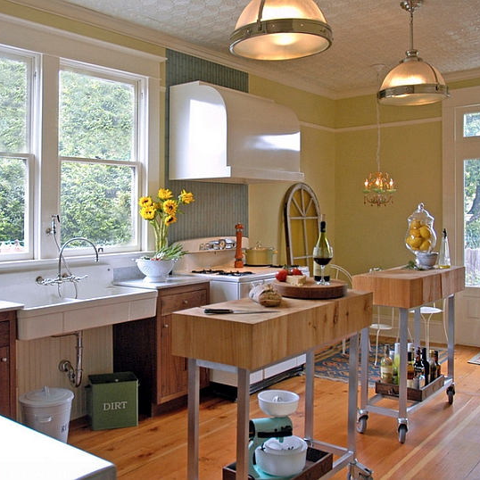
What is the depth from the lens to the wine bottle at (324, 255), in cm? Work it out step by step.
Opposite edges: (325, 221), (317, 282)
Real size across the line of sight ≈ 31.8 cm
Size in the image = sqrt((325 - 317)^2 + (282 - 221)^2) = 62 px
Focal length ≈ 570 px
Depth = focal length * real size / size in the image = 570 * 31.8 / 62 = 292.4 cm
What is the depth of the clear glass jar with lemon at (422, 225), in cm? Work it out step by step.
Opposite edges: (420, 203), (427, 252)
Real size across the line of sight ≈ 37.2 cm
Size in the image = sqrt((427 - 420)^2 + (252 - 203)^2) = 49 px
Depth = focal length * real size / size in the image = 570 * 37.2 / 49 = 432.7 cm
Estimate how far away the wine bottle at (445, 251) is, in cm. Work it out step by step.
Opposite edges: (444, 228), (444, 268)
Real size across the line of sight ≈ 31.4 cm
Size in the image = 268 - 228 = 40 px
Depth = focal length * real size / size in the image = 570 * 31.4 / 40 = 447.4 cm
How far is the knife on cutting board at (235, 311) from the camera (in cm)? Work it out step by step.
Opposite edges: (203, 311), (276, 311)
Real size across the line of sight ≈ 31.6 cm
Size in the image = 276 - 203 = 73 px
Depth = focal length * real size / size in the image = 570 * 31.6 / 73 = 246.7 cm
